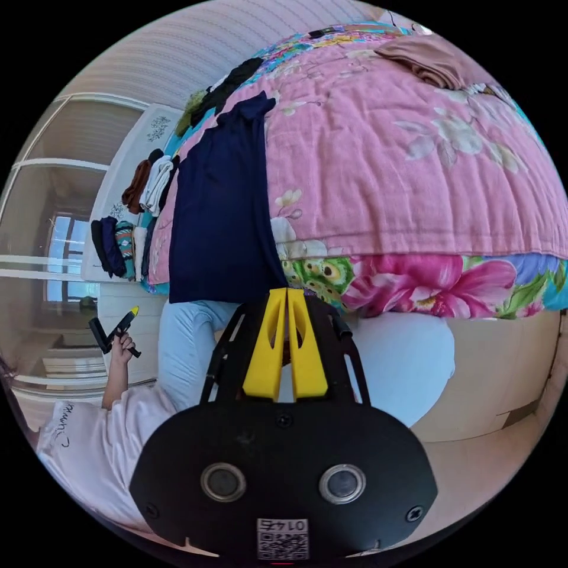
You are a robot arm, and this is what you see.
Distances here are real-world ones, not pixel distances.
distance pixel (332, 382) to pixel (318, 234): 0.204m
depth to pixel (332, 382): 0.060m
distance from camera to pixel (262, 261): 0.296m
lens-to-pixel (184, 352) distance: 0.429m
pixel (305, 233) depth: 0.235m
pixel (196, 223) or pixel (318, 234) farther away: pixel (196, 223)
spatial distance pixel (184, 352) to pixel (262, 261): 0.379m
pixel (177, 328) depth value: 0.485m
